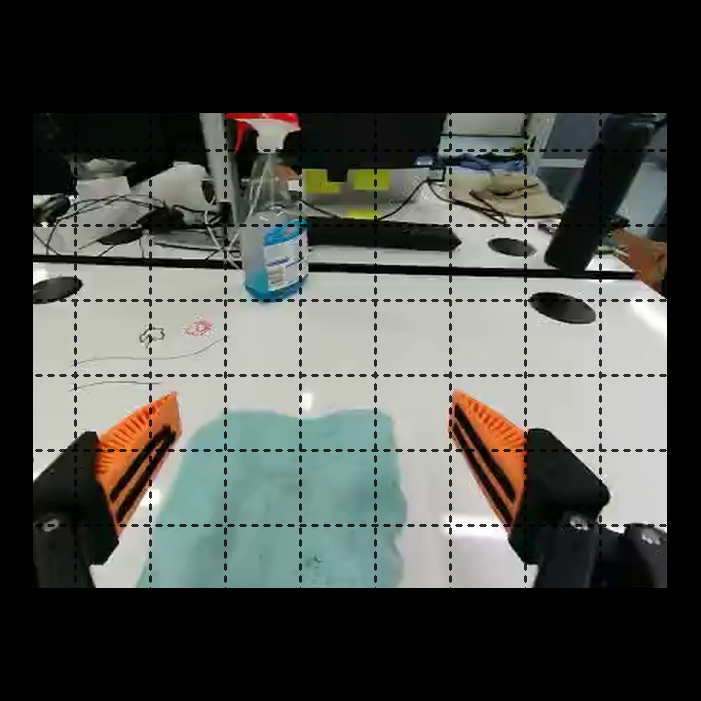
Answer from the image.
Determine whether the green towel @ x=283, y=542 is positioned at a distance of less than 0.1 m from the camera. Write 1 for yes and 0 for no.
0
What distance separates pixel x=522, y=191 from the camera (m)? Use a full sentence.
The camera sees pixel x=522, y=191 at a depth of 0.927 m.
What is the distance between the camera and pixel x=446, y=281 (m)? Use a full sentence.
The distance between the lens and pixel x=446, y=281 is 0.619 m.
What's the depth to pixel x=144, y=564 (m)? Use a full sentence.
From where the picture was taken, pixel x=144, y=564 is about 0.226 m away.
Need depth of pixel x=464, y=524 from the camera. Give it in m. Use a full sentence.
The picture puts pixel x=464, y=524 at a depth of 0.297 m.
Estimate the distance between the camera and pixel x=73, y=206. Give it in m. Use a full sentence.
From the lens, pixel x=73, y=206 is about 0.669 m away.
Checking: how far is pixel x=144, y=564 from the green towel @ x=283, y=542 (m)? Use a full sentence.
distance from pixel x=144, y=564 to the green towel @ x=283, y=542 is roughly 0.095 m
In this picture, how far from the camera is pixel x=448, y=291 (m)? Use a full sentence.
In this image, the depth of pixel x=448, y=291 is roughly 0.591 m.
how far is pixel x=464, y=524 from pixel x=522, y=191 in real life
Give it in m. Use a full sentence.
The direct distance between pixel x=522, y=191 and pixel x=464, y=524 works out to 0.918 m.
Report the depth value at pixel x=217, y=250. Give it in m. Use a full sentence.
Pixel x=217, y=250 appears at a camera distance of 0.646 m.
